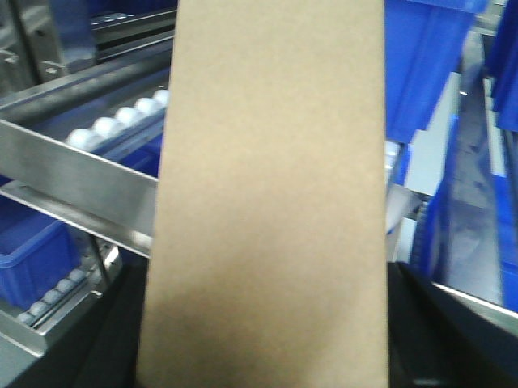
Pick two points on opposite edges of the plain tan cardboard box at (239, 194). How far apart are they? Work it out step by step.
Physical size ≈ 5.0 cm
Opposite edges: (159, 194), (384, 194)
Size in pixels = 384 - 159 = 225 px
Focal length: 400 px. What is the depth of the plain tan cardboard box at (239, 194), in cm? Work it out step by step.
Distance = focal length × physical size / size in pixels = 400 × 5.0 / 225 = 8.9 cm
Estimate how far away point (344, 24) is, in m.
0.10
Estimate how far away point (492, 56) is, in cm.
69.8
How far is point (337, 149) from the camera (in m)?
0.09
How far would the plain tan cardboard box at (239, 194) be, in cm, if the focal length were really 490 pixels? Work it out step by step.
Distance = focal length × physical size / size in pixels = 490 × 5.0 / 225 = 10.9 cm
